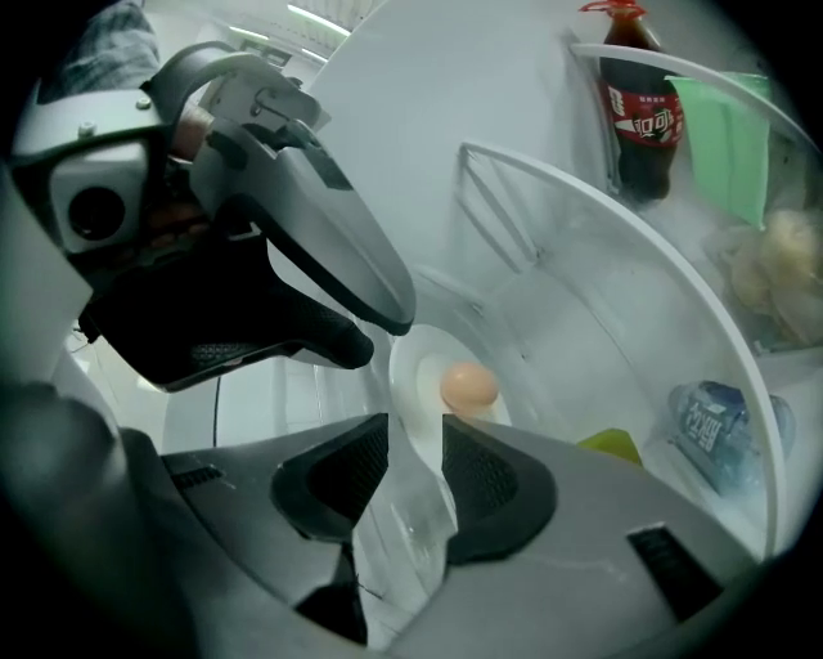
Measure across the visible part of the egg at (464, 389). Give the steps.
Real span ≈ 4.4 cm
Endpoints: (441, 389), (498, 389)
Span in pixels = 498 - 441 = 57 px
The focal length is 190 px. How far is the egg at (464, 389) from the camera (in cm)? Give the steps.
Distance from the camera = focal length · real span / span in pixels = 190 · 4.4 / 57 = 14.7 cm
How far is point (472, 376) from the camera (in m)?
0.140
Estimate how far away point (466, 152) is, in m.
0.158
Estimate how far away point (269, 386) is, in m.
0.198
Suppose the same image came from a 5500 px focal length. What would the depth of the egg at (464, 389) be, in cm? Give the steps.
Distance from the camera = focal length · real span / span in pixels = 5500 · 4.4 / 57 = 424.6 cm
